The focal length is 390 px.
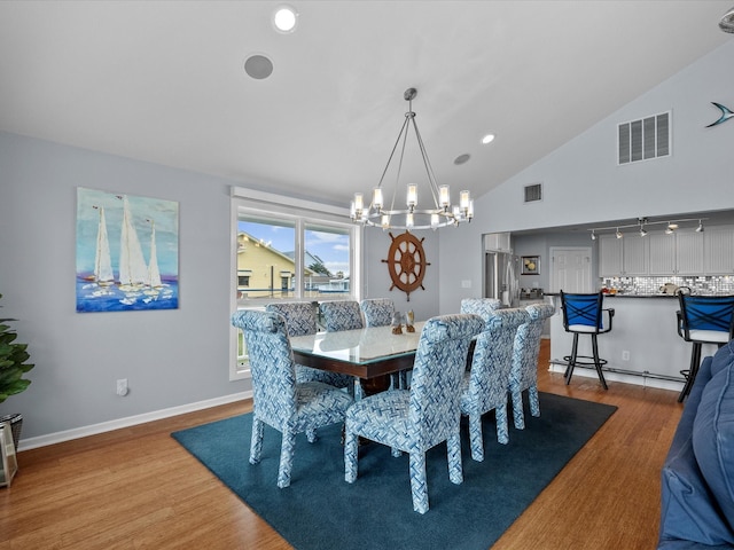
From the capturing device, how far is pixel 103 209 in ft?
10.4

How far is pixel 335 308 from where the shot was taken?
148 inches

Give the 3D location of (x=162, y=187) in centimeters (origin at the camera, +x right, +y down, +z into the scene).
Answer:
(-186, -80, 351)

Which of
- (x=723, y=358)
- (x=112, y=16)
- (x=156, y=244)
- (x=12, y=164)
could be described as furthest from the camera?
(x=156, y=244)

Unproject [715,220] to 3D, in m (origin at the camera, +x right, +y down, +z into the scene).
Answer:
(5.18, -0.81, 5.73)

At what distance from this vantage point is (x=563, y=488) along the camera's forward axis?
2.30 metres

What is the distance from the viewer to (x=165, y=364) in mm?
3525

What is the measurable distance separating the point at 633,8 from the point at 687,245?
4.63 meters

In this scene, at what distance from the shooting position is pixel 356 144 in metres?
3.94

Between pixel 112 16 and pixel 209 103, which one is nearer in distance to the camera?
pixel 112 16

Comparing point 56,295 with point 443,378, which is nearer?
point 443,378

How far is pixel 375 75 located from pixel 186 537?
10.7 feet

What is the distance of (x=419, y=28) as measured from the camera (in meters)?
2.79

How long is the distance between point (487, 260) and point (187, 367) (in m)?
4.66

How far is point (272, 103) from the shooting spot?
123 inches

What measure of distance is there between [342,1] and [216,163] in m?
1.89

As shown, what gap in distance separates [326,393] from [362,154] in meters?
2.63

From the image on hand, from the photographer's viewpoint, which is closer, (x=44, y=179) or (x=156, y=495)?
(x=156, y=495)

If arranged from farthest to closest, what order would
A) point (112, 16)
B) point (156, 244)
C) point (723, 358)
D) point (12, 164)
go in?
point (156, 244) > point (12, 164) > point (112, 16) > point (723, 358)

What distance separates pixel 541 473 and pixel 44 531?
9.11 ft

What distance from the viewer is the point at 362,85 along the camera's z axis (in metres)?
3.16

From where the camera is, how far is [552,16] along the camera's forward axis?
3014 mm

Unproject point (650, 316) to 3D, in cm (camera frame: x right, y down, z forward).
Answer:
(330, 49, 448)
